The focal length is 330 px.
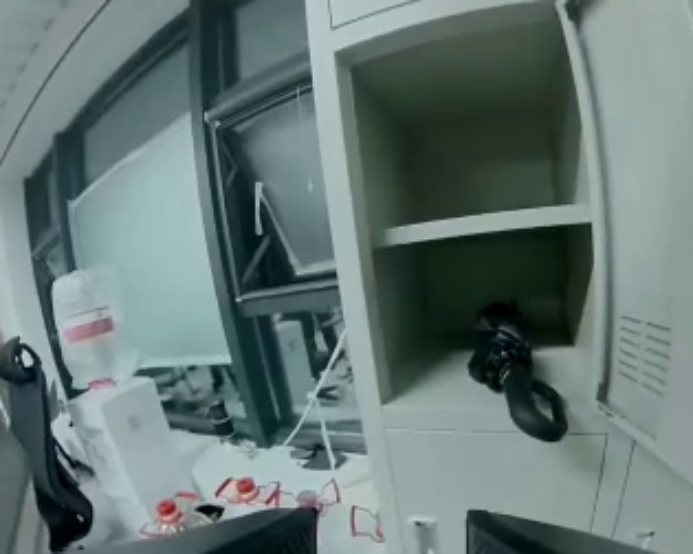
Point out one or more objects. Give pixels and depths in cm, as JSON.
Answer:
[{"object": "umbrella", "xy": [507, 366], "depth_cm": 32.3}]

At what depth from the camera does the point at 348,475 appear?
960mm

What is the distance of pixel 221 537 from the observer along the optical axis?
0.189 feet

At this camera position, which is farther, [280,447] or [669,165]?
[280,447]

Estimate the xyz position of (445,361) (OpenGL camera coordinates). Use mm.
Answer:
(153, -129, -488)

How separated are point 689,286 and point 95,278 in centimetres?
158.3

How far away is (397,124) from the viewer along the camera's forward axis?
600mm

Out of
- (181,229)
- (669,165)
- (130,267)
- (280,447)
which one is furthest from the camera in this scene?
(130,267)

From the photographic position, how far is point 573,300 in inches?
18.85

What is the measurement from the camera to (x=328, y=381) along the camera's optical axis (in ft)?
4.770

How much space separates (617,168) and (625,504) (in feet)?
1.195

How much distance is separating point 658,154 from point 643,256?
8.0 cm

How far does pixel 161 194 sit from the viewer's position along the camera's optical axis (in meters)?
1.665

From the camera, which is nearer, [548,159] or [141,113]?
[548,159]

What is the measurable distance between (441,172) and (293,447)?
123.8cm

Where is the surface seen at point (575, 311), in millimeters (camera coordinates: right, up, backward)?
(364, -40, -457)

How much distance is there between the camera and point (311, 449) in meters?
1.282

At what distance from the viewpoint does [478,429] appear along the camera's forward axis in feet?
1.042
